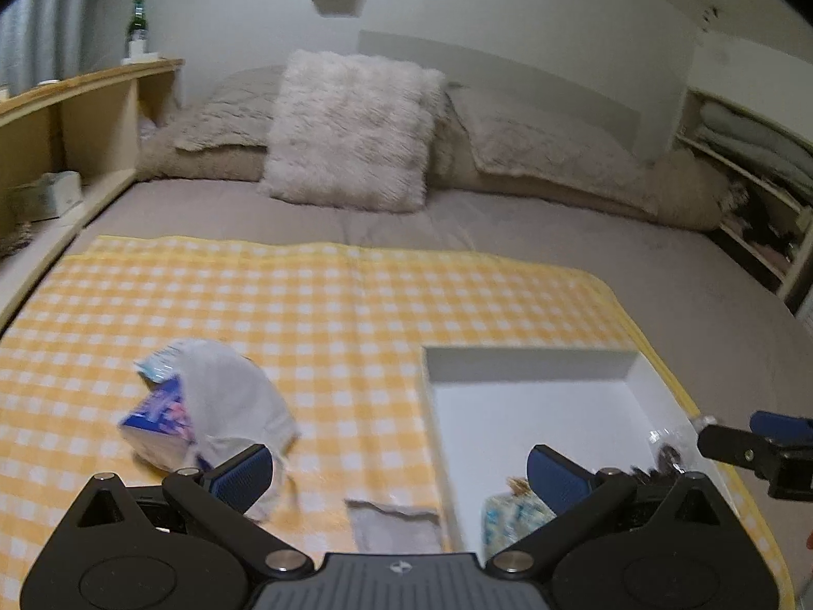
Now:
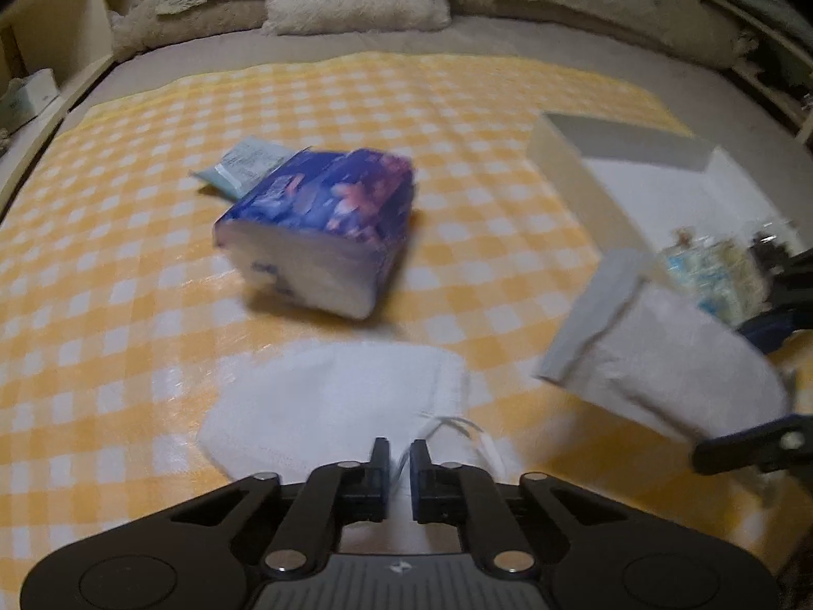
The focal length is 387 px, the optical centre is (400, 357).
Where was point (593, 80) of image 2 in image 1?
[540, 275]
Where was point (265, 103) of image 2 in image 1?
[221, 292]
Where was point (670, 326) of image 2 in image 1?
hidden
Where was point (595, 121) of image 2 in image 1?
[486, 351]
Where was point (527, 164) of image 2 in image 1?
[409, 394]
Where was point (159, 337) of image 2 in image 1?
hidden
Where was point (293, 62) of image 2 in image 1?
[263, 242]
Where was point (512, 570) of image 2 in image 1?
on the gripper
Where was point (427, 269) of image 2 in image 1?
[273, 493]
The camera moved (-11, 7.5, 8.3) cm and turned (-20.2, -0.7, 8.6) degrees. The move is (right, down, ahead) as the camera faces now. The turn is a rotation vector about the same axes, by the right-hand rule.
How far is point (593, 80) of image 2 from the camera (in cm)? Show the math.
In image 1: (540, 275)
Lens distortion: too large to triangulate
Depth by eye ≈ 47.1 cm
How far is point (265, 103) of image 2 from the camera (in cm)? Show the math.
In image 1: (221, 292)
Lens distortion: too large to triangulate
Depth by eye ≈ 35.3 cm
